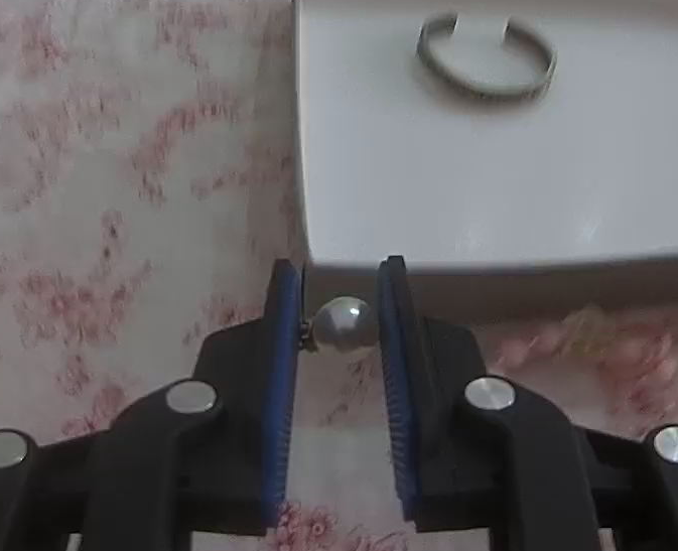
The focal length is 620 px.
Ranking the grey tray at (635, 257) and the point at (223, 26) by distance from the camera, which comes out farther? The point at (223, 26)
How far does the point at (21, 186) lie from the point of view of this shot? 220 mm
What depth would a depth sensor at the camera report for the point at (604, 410)? 184 mm
I want to know how far the point at (478, 468) is from the camera. 75 mm
How far is it from the grey tray at (635, 257) over to the point at (478, 468)? 126 mm
Depth-wise, which is further back, the point at (249, 27) or the point at (475, 294)? The point at (249, 27)
